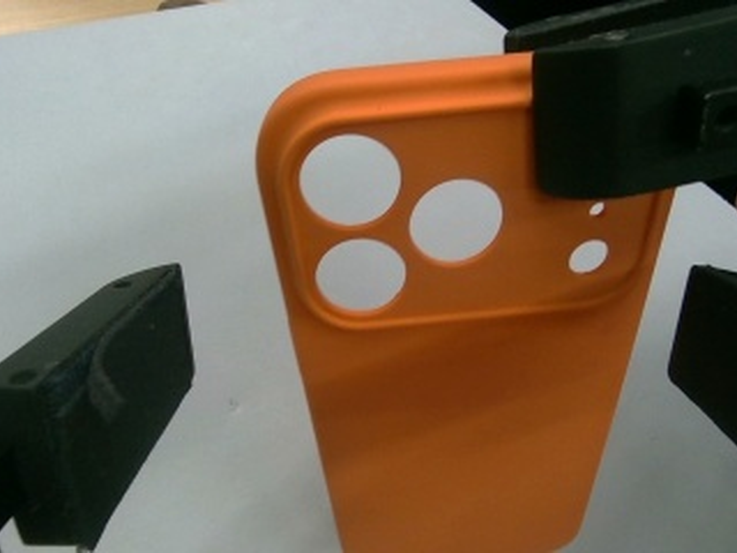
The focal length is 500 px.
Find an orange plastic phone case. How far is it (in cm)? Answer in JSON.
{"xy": [464, 376], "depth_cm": 10.2}
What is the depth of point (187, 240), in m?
0.240
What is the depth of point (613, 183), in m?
0.070
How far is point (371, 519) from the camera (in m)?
0.140
